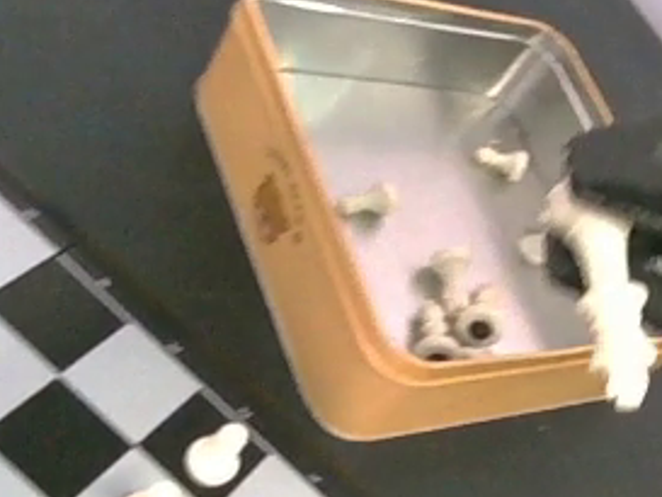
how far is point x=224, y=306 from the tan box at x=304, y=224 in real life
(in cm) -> Just about 4.4 centimeters.
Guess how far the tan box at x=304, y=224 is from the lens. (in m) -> I'd say 0.350 meters.
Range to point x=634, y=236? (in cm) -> Around 19.1 centimeters.
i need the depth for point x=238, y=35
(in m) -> 0.385 meters, roughly.
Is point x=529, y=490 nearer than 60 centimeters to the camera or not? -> yep
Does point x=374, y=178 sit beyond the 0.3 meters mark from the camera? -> yep
